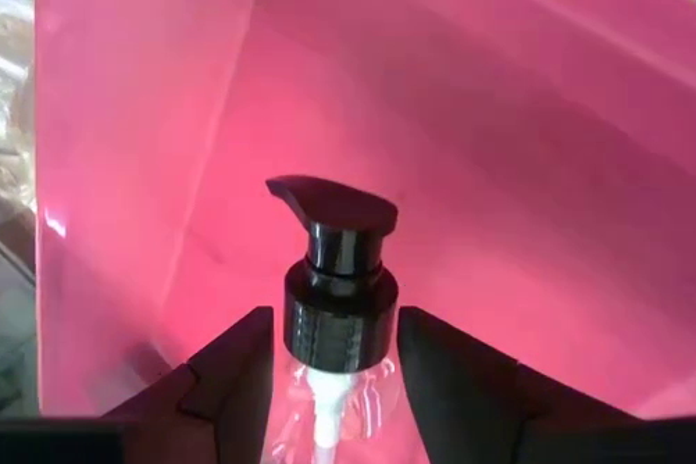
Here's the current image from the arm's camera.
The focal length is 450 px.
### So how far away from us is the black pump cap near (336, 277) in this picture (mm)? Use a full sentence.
The distance between the camera and the black pump cap near (336, 277) comes out to 97 mm.

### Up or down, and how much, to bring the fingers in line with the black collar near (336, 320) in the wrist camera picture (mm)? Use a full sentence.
The gripper's vertical error to the black collar near (336, 320), expressed in its own frame, is 9 mm up.

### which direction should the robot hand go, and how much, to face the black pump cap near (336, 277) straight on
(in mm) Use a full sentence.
To face the black pump cap near (336, 277) head-on, the hand should translate 2 mm to the left and 17 mm up.

